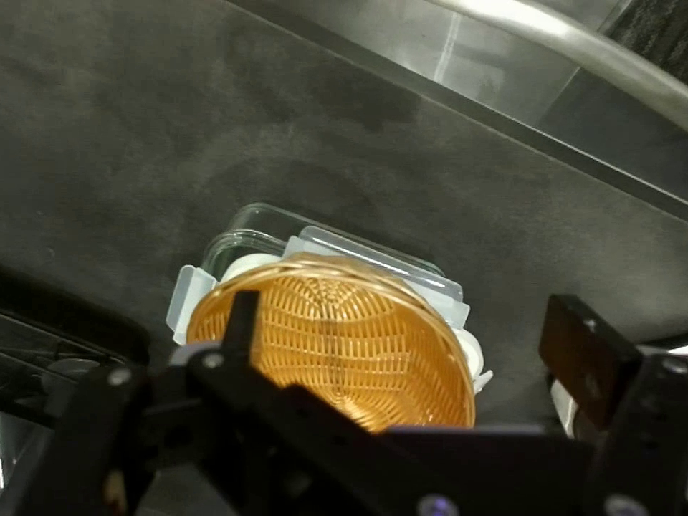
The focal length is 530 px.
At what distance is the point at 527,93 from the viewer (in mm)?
349

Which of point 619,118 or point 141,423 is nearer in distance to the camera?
point 141,423

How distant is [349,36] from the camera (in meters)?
0.301

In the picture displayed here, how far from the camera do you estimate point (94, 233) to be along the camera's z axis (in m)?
0.389

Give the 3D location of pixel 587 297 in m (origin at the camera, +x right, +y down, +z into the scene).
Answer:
(0.178, 0.029, 0.401)

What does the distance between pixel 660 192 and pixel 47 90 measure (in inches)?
15.73

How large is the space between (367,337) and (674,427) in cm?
24.6

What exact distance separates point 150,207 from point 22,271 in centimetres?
13.9

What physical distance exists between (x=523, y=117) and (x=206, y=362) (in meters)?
0.292

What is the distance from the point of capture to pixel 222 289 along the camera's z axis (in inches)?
10.57

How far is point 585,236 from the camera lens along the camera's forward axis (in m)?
0.369

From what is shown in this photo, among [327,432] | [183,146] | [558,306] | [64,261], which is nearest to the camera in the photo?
[327,432]

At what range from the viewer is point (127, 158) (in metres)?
0.348

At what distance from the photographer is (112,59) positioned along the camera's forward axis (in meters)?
0.308

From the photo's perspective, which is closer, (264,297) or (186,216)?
(264,297)

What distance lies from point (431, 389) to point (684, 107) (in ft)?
0.883

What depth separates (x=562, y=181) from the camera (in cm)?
34.4

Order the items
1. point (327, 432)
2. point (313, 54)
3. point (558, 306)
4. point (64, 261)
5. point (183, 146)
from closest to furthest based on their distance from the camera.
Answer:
point (327, 432) < point (558, 306) < point (313, 54) < point (183, 146) < point (64, 261)

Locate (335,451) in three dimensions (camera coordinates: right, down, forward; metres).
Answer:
(-0.001, 0.030, 0.082)

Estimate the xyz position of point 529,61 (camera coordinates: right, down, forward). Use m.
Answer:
(0.121, -0.128, 0.353)

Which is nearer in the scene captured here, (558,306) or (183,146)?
(558,306)

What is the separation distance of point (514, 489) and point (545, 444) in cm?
1.4

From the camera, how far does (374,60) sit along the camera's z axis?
306 millimetres
